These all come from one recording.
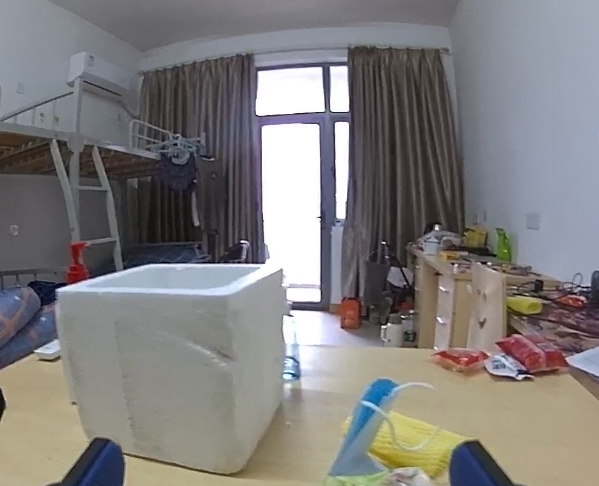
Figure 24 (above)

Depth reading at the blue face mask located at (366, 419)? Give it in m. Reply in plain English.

Approximately 0.27 m.

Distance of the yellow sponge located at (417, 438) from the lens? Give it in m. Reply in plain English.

Depth: 0.32 m.

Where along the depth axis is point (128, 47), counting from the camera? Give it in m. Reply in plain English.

The depth is 3.86 m.

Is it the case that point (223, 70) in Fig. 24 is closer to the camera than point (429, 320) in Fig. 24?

no

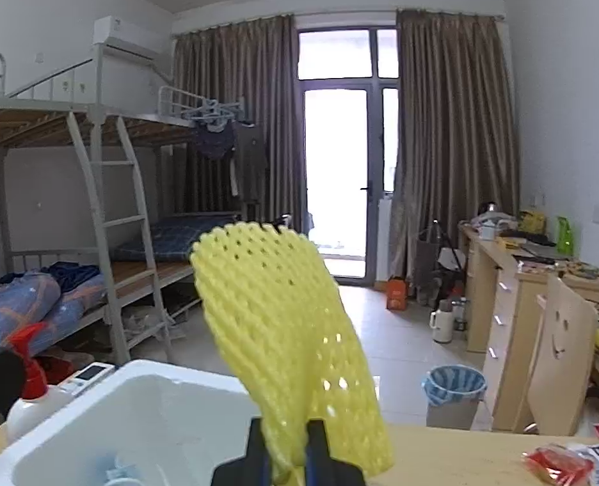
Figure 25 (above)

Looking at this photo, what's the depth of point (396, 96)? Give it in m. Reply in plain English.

3.48 m, roughly.

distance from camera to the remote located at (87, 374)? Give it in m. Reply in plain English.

About 0.54 m from the camera.

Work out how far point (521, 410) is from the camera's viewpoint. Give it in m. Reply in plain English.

1.10 m.

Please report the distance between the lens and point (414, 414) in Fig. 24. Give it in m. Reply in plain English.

Roughly 0.40 m from the viewpoint.

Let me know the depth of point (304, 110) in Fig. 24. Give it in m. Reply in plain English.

Somewhere near 3.99 m.

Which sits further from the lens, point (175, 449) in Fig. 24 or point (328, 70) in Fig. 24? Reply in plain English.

Point (328, 70) in Fig. 24 is the more distant one.

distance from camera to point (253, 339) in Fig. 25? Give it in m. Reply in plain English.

The depth is 0.13 m.

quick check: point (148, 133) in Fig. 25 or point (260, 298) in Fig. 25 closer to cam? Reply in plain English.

Point (260, 298) in Fig. 25 is in front.

